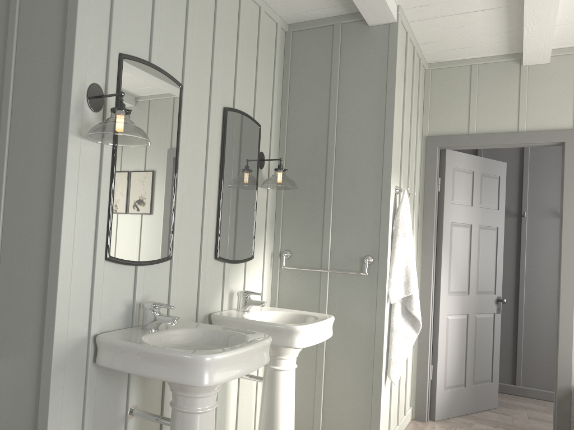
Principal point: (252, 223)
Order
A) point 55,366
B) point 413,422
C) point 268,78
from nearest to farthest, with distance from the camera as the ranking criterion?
point 55,366
point 268,78
point 413,422

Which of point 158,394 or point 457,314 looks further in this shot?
point 457,314

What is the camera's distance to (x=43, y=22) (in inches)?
74.8

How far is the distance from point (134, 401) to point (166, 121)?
4.08 ft

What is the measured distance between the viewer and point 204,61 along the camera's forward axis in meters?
2.54

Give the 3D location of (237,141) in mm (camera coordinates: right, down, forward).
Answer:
(-84, -464, 2820)

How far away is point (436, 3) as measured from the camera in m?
2.97

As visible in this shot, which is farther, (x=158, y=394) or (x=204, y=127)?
(x=204, y=127)

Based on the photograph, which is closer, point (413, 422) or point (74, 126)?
point (74, 126)

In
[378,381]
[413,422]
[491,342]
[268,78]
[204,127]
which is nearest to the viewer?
[204,127]

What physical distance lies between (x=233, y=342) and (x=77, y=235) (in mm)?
786

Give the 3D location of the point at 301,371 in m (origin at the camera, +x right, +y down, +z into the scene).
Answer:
(0.31, 0.96, 3.19)

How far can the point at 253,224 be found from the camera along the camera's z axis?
9.92 ft

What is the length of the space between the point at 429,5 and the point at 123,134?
2229mm

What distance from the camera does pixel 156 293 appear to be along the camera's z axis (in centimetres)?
225

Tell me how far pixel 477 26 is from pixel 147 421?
3.10 meters

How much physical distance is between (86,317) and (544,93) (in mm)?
3428

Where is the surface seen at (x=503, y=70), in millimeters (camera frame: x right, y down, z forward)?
(1859, -1127, 3670)

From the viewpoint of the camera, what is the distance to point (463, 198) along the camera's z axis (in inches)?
156

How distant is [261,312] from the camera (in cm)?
287

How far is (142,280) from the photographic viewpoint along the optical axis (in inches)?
84.6

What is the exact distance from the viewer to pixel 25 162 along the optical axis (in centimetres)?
190

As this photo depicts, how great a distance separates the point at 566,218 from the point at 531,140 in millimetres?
599
